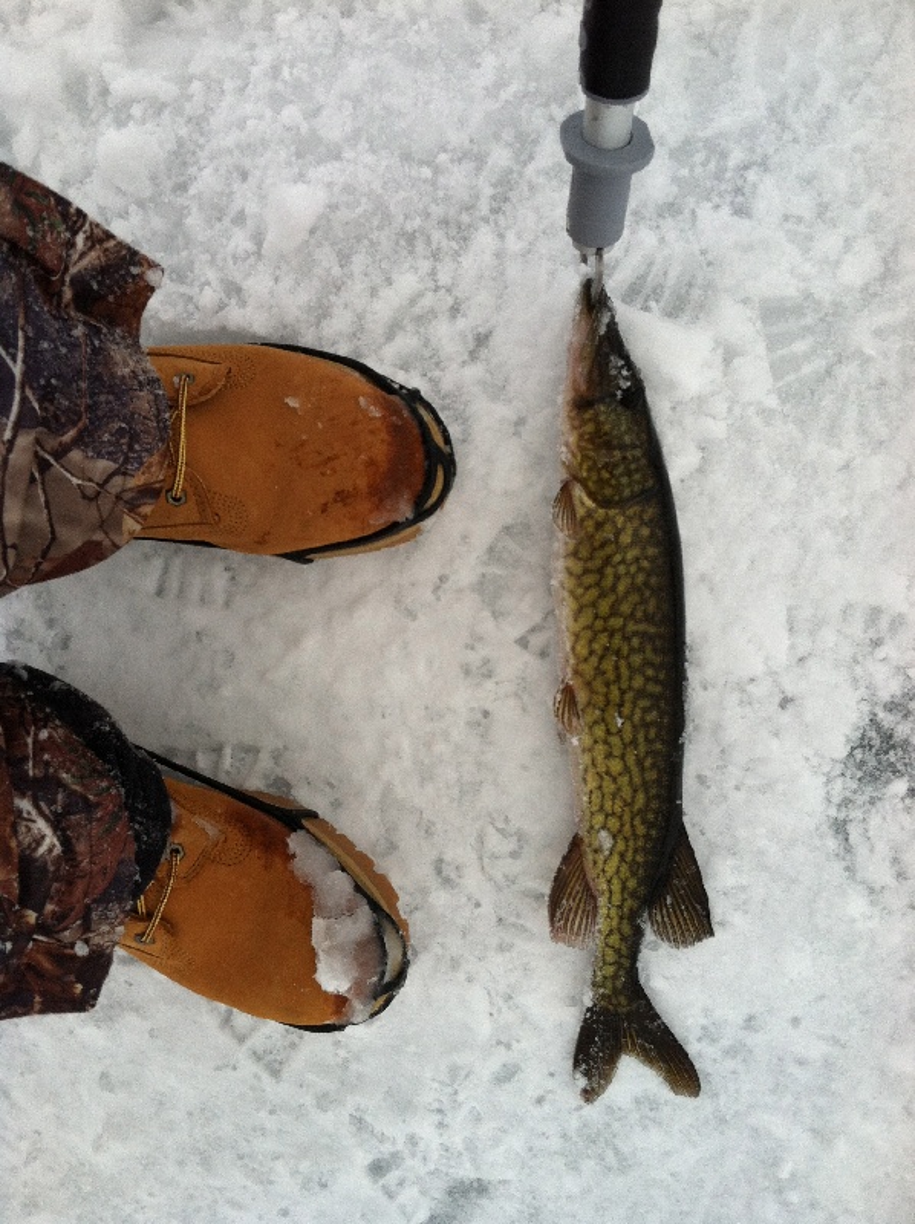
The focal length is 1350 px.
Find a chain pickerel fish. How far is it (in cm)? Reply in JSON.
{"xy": [623, 704], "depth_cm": 74.6}
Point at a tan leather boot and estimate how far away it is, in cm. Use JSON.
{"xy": [294, 452], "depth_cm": 74.3}
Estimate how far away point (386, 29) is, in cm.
80.8
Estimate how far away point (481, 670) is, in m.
0.814
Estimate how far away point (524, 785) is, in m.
0.817
